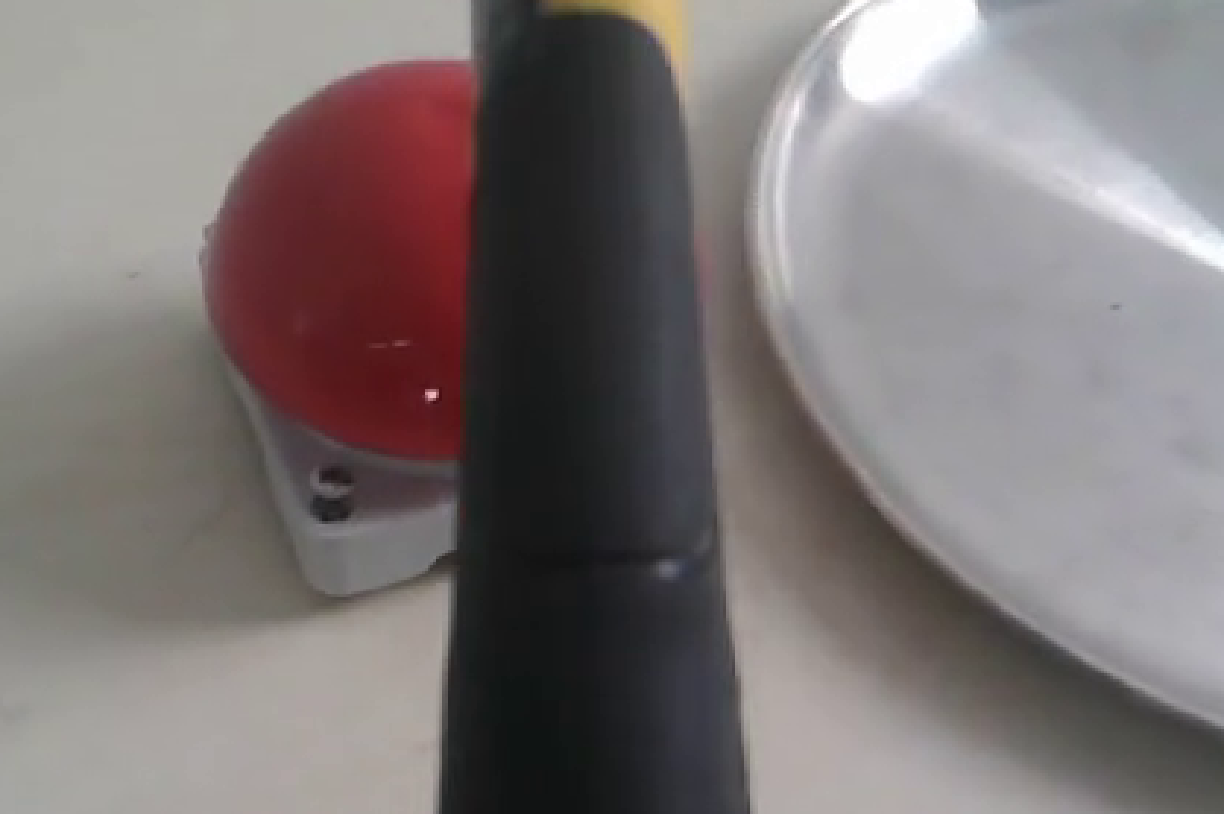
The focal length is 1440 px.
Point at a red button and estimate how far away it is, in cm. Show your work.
Pixel: (346, 291)
Opposite edges: (317, 589), (343, 80)
Size in the image = sqrt((343 - 317)**2 + (589 - 80)**2) = 510 px
Actual size ~ 9.8 cm
Depth = focal length * actual size / size in the image = 1440 * 9.8 / 510 = 27.7 cm
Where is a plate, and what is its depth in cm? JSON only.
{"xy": [1163, 367], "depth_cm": 33.2}
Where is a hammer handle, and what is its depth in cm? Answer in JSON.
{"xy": [584, 601], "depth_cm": 9.0}
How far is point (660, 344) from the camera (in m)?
0.10
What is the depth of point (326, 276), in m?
0.26
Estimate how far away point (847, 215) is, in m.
0.35
